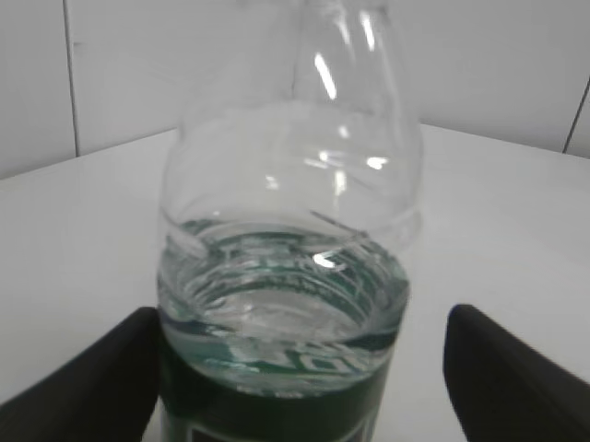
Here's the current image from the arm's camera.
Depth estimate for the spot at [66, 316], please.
22.4 cm.
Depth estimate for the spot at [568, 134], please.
54.8 cm.
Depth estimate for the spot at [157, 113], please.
46.2 cm.
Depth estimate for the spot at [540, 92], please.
54.8 cm.
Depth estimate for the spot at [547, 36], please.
52.4 cm.
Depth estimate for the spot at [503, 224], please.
34.6 cm.
